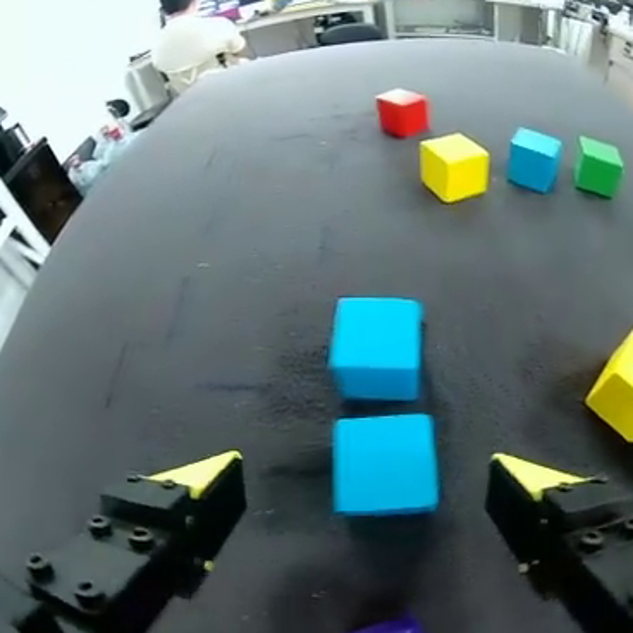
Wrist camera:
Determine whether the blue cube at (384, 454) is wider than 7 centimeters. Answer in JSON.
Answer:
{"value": false}
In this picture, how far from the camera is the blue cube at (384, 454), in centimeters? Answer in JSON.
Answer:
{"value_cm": 10.6}
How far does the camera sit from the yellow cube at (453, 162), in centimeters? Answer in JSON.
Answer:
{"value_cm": 19.0}
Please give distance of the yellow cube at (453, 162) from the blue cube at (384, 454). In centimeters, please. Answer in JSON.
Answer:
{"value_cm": 16.4}
